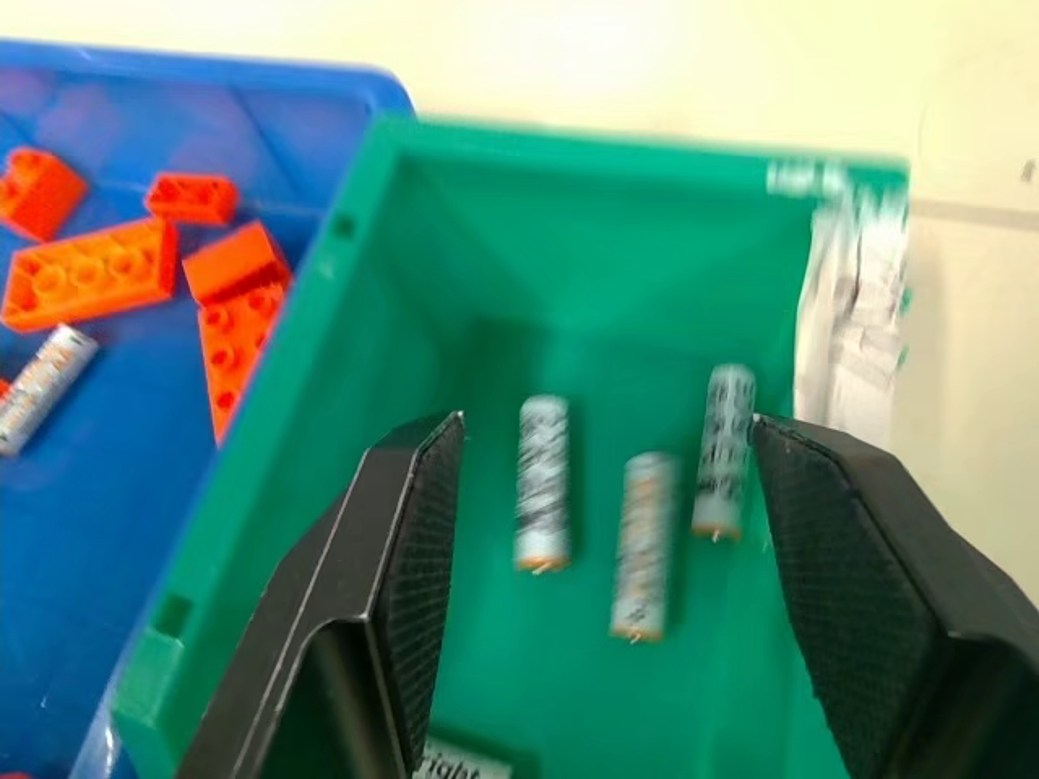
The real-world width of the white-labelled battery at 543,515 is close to 1.5 cm.
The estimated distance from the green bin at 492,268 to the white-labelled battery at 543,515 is 7.8 cm.
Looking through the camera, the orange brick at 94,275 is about 25.8 cm away.
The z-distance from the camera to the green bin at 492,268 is 20.2 cm.
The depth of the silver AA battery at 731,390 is 19.1 cm.
